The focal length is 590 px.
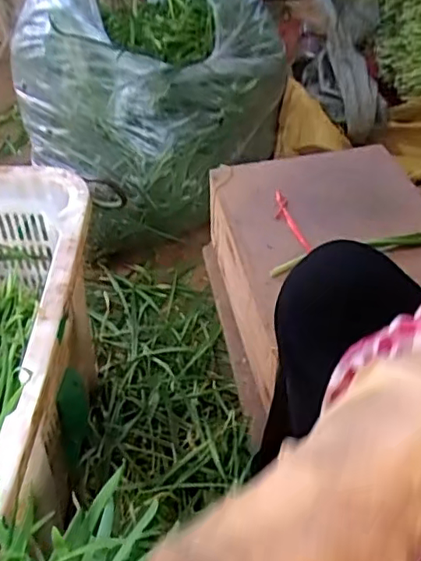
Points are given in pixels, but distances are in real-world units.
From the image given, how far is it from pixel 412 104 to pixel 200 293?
24.97 inches

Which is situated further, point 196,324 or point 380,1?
point 380,1

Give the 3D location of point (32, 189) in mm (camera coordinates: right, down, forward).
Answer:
(-208, -106, 689)

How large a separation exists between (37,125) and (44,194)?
40.2 centimetres

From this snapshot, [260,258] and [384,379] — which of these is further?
[260,258]

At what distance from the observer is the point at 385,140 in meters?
1.256

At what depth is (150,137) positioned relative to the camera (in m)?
0.967

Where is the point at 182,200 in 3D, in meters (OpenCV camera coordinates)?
(-0.048, -0.138, 1.024)

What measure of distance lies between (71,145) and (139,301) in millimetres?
288

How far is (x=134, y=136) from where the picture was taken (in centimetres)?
96.2

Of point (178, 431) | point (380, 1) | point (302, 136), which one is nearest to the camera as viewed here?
point (178, 431)

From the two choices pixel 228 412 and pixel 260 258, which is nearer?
pixel 260 258

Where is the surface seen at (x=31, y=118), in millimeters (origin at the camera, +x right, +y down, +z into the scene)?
(-317, -285, 1049)

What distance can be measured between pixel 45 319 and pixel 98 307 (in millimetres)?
462

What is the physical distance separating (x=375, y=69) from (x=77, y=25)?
2.250ft

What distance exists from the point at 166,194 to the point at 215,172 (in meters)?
0.202

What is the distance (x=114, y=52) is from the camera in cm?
92.0

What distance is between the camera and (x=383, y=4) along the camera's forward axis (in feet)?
4.229

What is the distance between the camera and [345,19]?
1.221 meters

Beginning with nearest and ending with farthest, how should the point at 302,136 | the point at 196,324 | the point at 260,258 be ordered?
the point at 260,258 → the point at 196,324 → the point at 302,136

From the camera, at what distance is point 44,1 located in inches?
39.09

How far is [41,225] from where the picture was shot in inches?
28.52

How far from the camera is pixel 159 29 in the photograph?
933 millimetres
